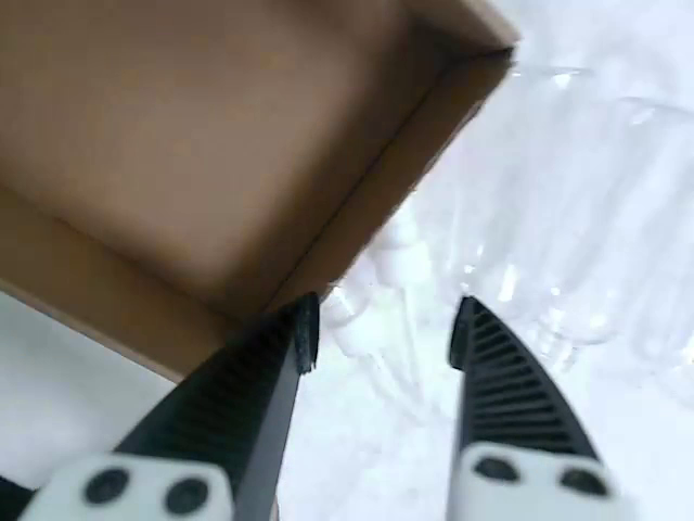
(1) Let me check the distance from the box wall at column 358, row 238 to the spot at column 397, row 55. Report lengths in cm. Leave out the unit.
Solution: 8
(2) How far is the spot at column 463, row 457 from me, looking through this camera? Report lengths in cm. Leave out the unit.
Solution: 8
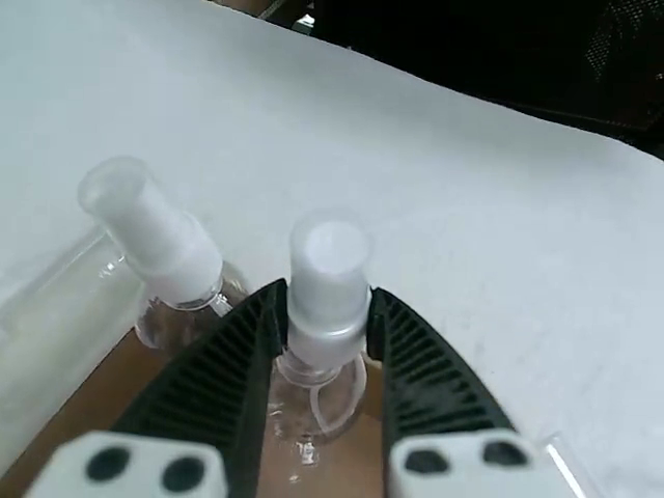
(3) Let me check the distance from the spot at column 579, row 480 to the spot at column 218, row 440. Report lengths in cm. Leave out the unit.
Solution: 22
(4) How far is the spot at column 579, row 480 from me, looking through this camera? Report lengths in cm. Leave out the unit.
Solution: 23
